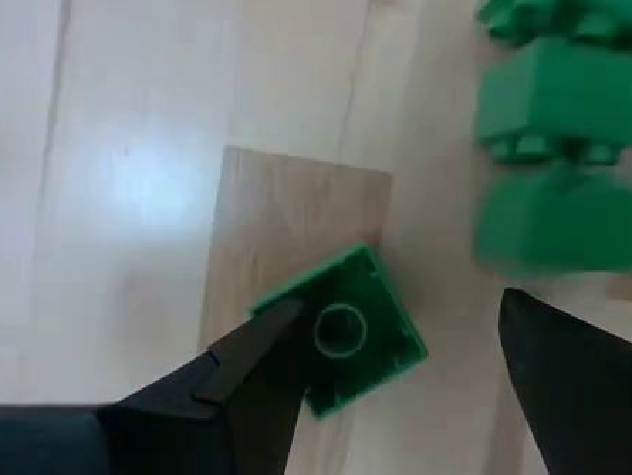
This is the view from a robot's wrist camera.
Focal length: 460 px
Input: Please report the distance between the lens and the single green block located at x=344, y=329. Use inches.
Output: The single green block located at x=344, y=329 sits about 4.5 inches away.
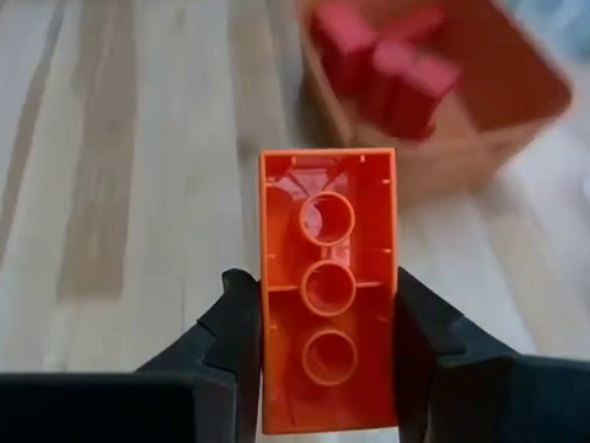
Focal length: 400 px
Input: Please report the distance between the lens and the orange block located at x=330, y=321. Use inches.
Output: The orange block located at x=330, y=321 sits about 3.7 inches away.
